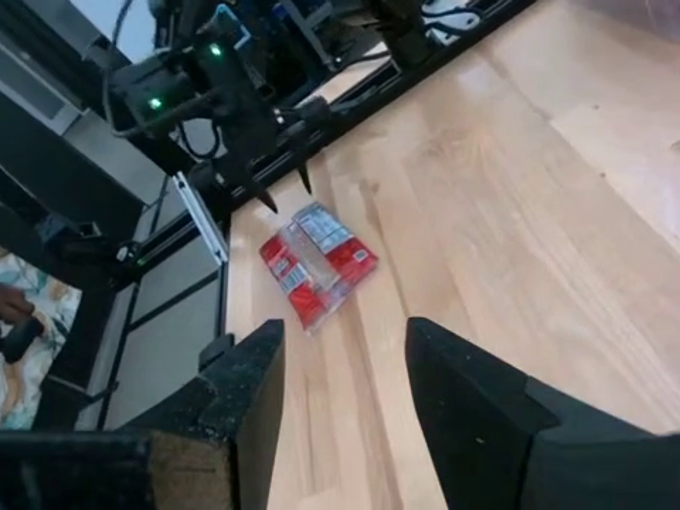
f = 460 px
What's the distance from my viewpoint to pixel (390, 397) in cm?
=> 37.7 centimeters
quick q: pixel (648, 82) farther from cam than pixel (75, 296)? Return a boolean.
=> false
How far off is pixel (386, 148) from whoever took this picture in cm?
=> 58.4 centimeters
